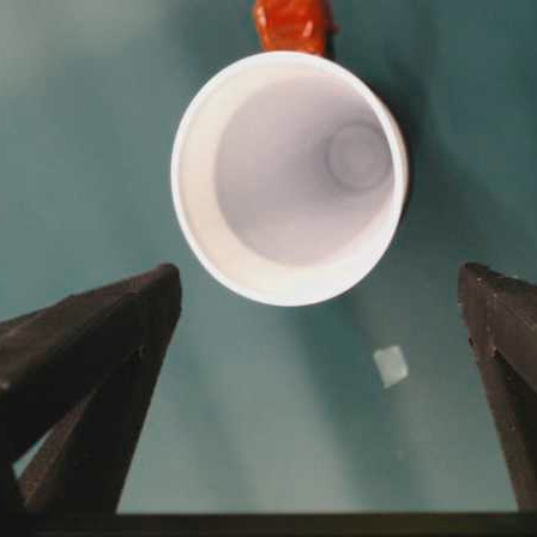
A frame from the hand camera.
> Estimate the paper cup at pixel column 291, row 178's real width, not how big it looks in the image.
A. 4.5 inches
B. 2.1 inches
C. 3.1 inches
C
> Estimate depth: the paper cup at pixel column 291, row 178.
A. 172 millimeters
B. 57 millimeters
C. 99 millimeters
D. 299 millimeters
D
